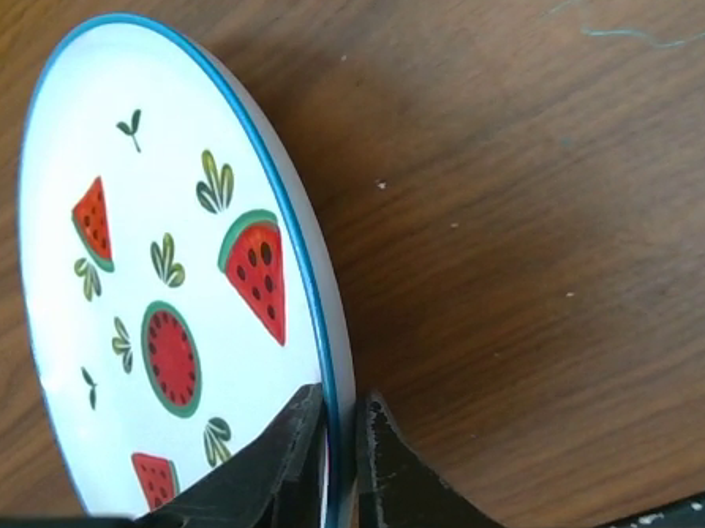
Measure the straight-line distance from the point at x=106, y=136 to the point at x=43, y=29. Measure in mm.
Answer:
85 millimetres
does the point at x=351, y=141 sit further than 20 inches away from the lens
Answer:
no
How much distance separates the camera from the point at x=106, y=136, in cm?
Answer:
20.5 centimetres from the camera.
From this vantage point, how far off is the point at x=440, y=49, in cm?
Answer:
I'd say 21.4 centimetres.
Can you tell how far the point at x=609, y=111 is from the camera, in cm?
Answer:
About 20.3 centimetres from the camera.
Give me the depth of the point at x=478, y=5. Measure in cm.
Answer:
Close to 20.8 centimetres.
